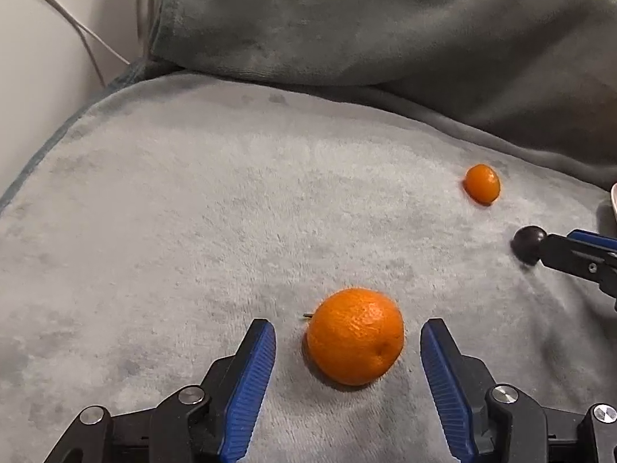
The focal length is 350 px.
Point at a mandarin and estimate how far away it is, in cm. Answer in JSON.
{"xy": [356, 335], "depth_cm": 11.9}
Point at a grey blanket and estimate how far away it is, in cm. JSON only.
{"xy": [154, 228], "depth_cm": 15.4}
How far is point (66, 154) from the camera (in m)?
0.168
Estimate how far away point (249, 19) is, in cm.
23.2
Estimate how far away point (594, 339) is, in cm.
17.3
